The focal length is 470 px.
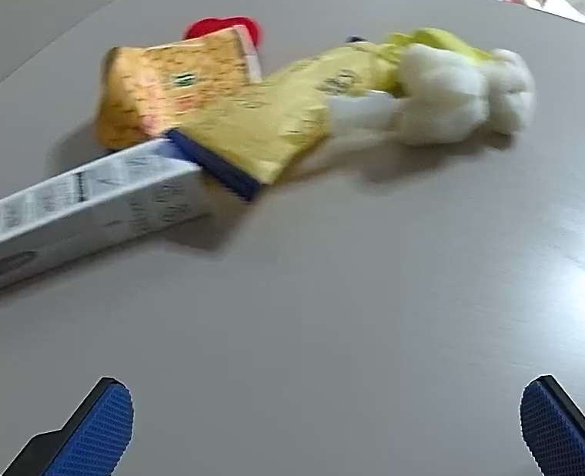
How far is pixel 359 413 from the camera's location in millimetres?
138

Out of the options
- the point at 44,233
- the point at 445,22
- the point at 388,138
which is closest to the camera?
the point at 44,233

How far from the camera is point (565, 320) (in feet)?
0.502

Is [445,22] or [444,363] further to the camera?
[445,22]

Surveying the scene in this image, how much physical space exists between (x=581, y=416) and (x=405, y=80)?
15.8 centimetres

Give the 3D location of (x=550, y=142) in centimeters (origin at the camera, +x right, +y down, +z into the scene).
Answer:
(13.5, -5.2, 22.2)

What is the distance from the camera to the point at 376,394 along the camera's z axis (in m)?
0.142

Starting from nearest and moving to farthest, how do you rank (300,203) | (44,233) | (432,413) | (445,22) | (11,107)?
1. (432,413)
2. (44,233)
3. (300,203)
4. (11,107)
5. (445,22)

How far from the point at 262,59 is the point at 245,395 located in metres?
0.213

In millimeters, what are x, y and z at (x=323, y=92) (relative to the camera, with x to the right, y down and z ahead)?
(13, -64, 203)

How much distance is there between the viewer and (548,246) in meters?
0.176

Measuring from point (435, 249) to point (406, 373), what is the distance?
0.054m

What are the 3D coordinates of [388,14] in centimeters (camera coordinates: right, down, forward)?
(7.0, -17.0, 32.7)

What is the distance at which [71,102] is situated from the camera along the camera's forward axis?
272mm

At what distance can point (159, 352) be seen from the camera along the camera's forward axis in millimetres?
156

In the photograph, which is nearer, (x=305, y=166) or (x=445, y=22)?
(x=305, y=166)

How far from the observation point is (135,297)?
171 millimetres

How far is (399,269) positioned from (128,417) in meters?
0.109

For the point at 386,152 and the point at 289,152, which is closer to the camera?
the point at 289,152

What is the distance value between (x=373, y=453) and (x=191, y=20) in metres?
0.330

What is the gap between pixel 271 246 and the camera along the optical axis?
184mm

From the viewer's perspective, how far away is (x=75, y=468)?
0.081m

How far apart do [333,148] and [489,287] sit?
0.322ft
